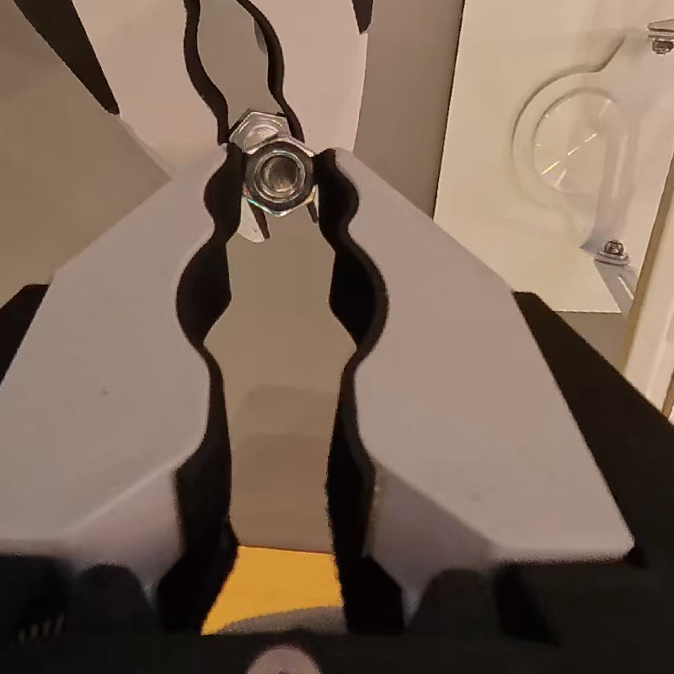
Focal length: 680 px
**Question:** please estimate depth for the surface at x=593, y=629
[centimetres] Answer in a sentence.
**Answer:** The distance from the camera to the surface at x=593, y=629 is 6.4 cm.

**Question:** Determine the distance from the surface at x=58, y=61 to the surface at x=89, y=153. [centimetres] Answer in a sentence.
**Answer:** The vector from the surface at x=58, y=61 to the surface at x=89, y=153 has a length of 5.4 cm.

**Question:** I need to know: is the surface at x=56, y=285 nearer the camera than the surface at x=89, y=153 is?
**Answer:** yes

